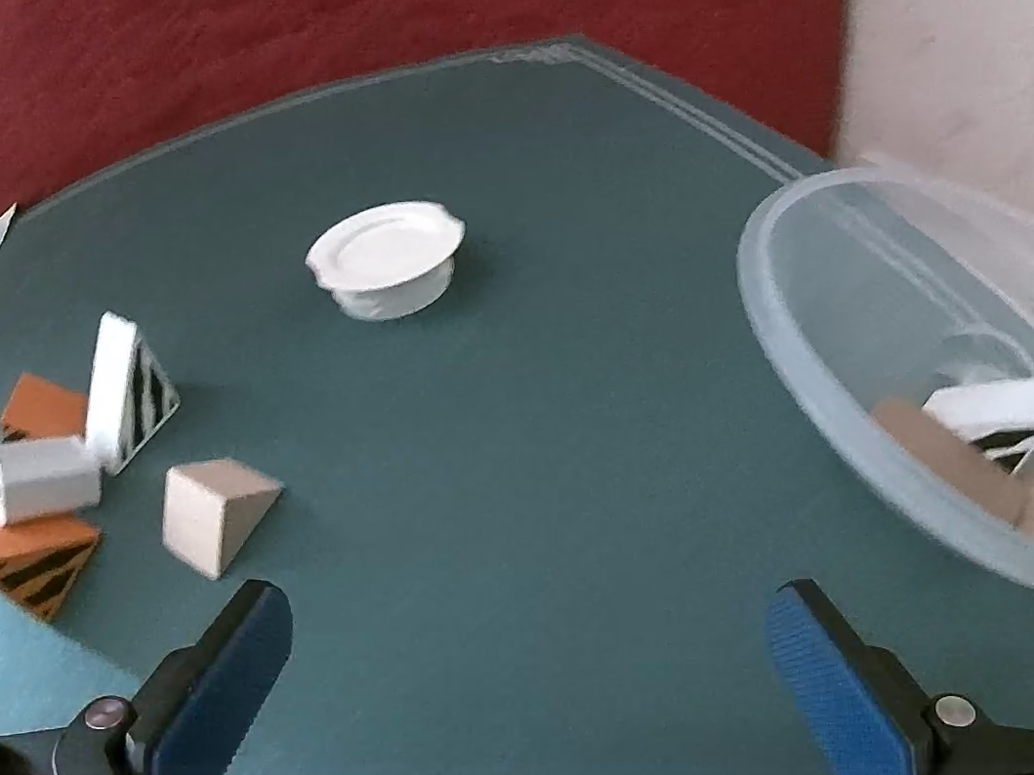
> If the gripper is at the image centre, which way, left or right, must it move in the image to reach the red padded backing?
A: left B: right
A
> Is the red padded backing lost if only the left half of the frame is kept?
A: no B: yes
A
